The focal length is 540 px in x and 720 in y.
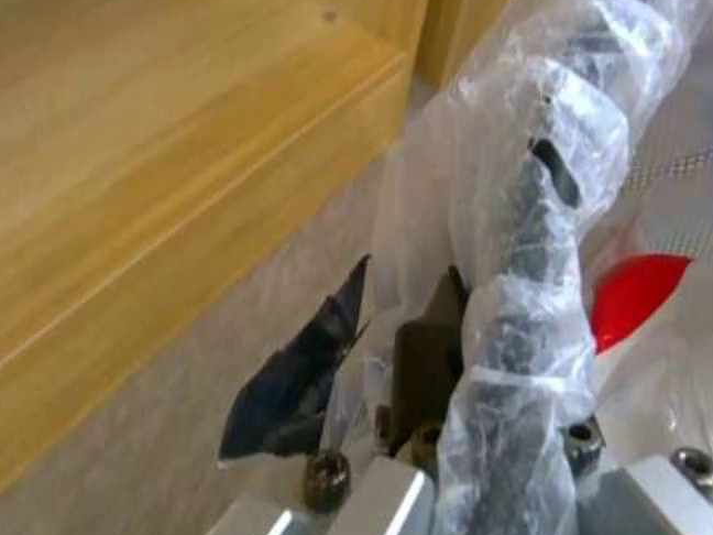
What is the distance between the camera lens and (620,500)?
8.1 cm

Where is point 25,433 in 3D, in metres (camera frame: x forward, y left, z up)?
(0.352, 0.203, -0.078)

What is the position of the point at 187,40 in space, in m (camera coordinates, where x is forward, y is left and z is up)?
(0.475, 0.138, 0.141)

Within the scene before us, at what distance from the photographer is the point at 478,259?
0.112 metres

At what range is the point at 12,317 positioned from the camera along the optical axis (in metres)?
0.329

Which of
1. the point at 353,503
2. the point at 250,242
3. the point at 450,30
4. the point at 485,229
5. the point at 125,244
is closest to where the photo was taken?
the point at 353,503

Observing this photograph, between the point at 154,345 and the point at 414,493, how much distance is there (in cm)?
37.1

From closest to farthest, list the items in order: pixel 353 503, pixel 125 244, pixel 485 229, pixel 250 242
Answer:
pixel 353 503
pixel 485 229
pixel 125 244
pixel 250 242

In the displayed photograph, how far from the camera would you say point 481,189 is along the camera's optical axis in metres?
0.115

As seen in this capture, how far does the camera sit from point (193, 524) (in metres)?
0.368

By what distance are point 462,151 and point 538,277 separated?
0.036 m

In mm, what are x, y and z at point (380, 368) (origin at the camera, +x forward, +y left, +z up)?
(140, -7, -20)

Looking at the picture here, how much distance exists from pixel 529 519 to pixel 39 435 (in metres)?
0.362

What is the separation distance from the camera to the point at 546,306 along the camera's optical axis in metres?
0.097

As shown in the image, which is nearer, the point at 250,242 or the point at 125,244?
the point at 125,244

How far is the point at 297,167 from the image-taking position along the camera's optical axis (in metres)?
0.470

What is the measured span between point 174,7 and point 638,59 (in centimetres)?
45.4

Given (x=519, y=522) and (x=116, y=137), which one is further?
(x=116, y=137)

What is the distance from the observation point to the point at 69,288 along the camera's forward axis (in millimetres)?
345

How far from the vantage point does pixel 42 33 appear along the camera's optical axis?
1.459ft

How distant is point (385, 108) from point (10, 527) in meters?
0.394

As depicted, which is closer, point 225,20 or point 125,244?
point 125,244

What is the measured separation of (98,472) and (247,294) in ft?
0.510
